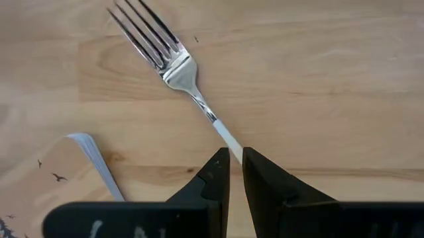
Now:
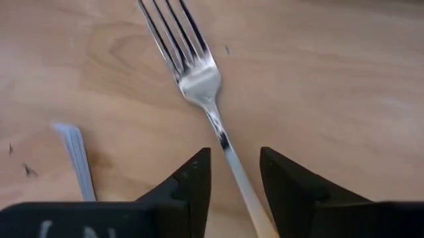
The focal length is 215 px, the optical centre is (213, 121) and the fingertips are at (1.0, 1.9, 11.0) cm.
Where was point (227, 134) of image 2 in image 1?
[213, 111]
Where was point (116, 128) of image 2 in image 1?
[120, 127]
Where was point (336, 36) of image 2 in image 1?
[283, 6]
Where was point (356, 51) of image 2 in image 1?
[303, 15]
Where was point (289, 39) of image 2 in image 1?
[245, 18]
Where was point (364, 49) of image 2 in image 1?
[309, 12]
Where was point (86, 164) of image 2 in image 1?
[103, 162]
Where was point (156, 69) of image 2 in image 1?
[141, 69]
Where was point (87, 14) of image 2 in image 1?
[71, 37]
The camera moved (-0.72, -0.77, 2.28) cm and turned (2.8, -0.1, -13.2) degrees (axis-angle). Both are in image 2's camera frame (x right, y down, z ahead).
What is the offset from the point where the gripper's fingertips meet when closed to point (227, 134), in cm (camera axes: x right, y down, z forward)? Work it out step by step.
In image 1: (213, 111)
Lens distortion: small
Corrected for the turn = (213, 111) rotated by (-2.8, 0.1, 13.2) degrees = (214, 122)
Parallax in x = 214 - 227 = -13 px
Pixels from centre = 214 - 213 = 1 px
Depth = (focal length * move right - pixels from centre * move ahead) / parallax = (215 * (-0.72) - 1 * 2.28) / (-13) = (-154.8 - 2.28) / (-13) = -157.08 / (-13) = 12.1 cm
Right of the camera = (x - centre x) * depth / focal length = (227 - 213) * 12.1 / 215 = 0.8 cm
Down from the camera = (y - centre y) * depth / focal length = (134 - 121) * 12.1 / 215 = 0.7 cm
Offset = (right, down, depth) - fingertips = (0.8, 0.7, 12.1) - (1.0, 1.9, 11.0) = (-0.2, -1.2, 1.1) cm
Between the fingers? maybe
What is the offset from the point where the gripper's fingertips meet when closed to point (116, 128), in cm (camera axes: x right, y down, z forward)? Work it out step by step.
In image 1: (120, 127)
Lens distortion: small
Corrected for the turn = (120, 127) rotated by (-2.8, 0.1, 13.2) degrees = (120, 116)
Parallax in y = 116 - 128 = -12 px
Pixels from centre = 116 - 121 = -5 px
Depth = (focal length * move down - pixels from centre * move ahead) / parallax = (215 * (-0.77) - (-5) * 2.28) / (-12) = (-165.55 - (-11.4)) / (-12) = -154.15 / (-12) = 12.8 cm
Right of the camera = (x - centre x) * depth / focal length = (116 - 213) * 12.8 / 215 = -5.8 cm
Down from the camera = (y - centre y) * depth / focal length = (128 - 121) * 12.8 / 215 = 0.4 cm
Offset = (right, down, depth) - fingertips = (-5.8, 0.4, 12.8) - (1.0, 1.9, 11.0) = (-6.8, -1.5, 1.8) cm
Between the fingers? no
